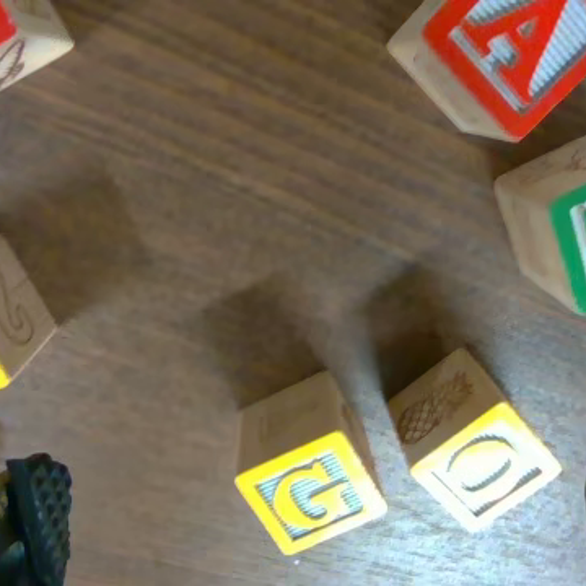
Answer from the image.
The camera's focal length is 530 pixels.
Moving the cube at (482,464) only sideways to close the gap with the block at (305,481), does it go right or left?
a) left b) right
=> a)
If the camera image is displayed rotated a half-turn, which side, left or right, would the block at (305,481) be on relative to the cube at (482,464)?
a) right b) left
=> a)
